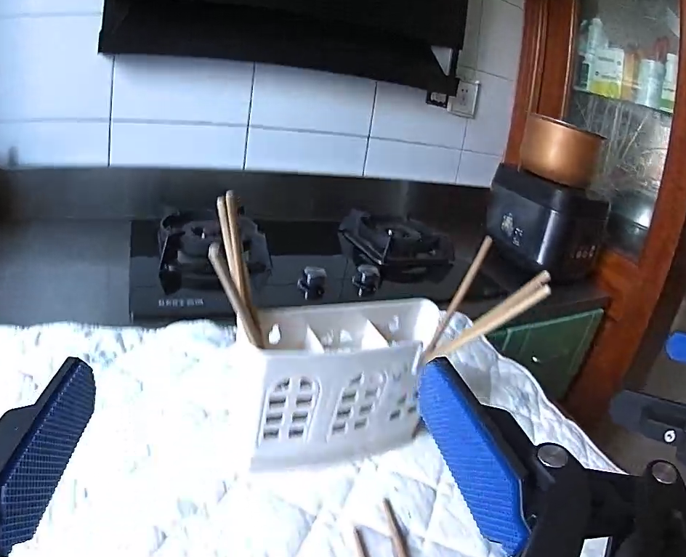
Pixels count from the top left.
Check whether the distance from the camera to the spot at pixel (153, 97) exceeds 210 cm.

no

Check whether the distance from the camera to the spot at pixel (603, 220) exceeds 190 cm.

no

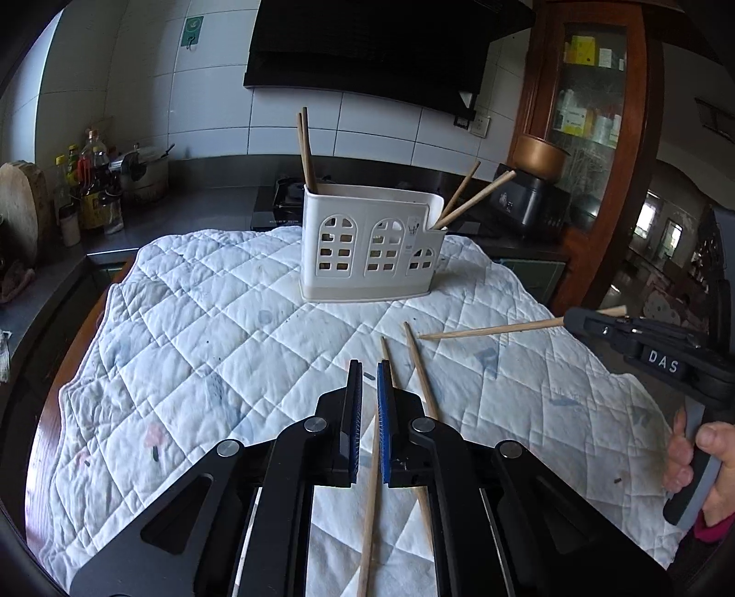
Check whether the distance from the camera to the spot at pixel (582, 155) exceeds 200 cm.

no

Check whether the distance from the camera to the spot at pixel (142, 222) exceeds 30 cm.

yes

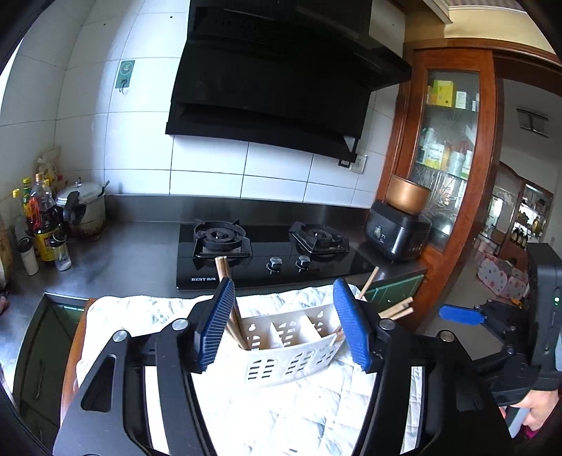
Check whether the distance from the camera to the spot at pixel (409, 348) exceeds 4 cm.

yes

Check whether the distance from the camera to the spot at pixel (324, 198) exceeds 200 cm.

no

